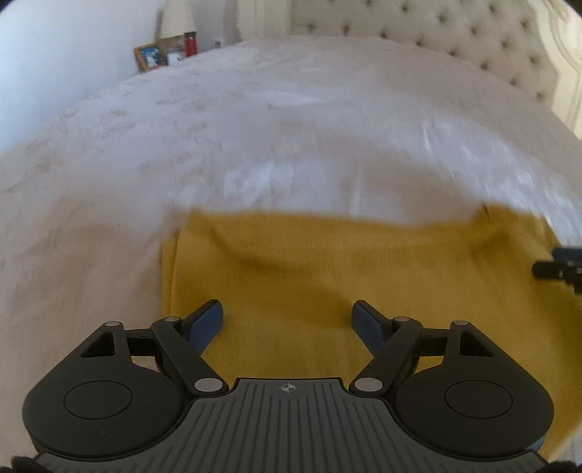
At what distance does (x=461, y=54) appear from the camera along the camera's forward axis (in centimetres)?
68.6

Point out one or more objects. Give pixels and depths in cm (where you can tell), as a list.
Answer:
- white patterned bedspread [276,138]: 28.8 cm
- red bottle [189,43]: 85.7 cm
- mustard-yellow knitted garment [349,276]: 15.6 cm
- tufted cream headboard [454,36]

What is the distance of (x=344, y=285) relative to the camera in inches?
5.98

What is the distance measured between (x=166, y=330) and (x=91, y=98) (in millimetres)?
569

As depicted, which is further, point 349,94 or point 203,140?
point 349,94

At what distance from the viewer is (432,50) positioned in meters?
0.654

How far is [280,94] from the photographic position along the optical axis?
1.322ft

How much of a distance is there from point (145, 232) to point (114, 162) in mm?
136

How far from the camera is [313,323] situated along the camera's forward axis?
13.7 centimetres

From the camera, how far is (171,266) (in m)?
0.158

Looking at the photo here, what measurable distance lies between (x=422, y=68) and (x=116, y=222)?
2.817 feet

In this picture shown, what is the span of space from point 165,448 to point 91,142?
390mm

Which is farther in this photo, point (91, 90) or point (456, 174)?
point (91, 90)

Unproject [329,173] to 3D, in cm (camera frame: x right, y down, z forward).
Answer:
(4.1, -6.5, 24.6)

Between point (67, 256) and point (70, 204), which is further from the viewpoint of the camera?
point (70, 204)

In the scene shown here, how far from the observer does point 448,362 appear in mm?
63

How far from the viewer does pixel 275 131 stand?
0.301 meters

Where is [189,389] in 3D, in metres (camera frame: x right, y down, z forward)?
(-0.025, 0.037, 0.058)
